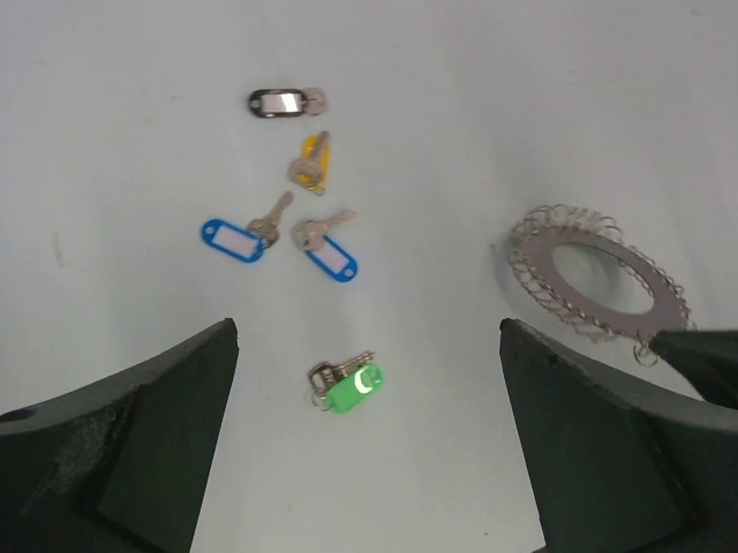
By my estimate, the point at (x=572, y=283) is 41.0 cm from the camera.
By my estimate, the point at (x=555, y=145) is 43.5 cm from the camera.
By my estimate, the point at (x=19, y=204) is 31.1 cm from the camera.
By my estimate, the point at (x=596, y=310) is 36.1 cm from the camera.
By my estimate, the point at (x=136, y=120) is 34.2 cm from the camera.
By my estimate, the point at (x=590, y=186) is 43.7 cm from the camera.
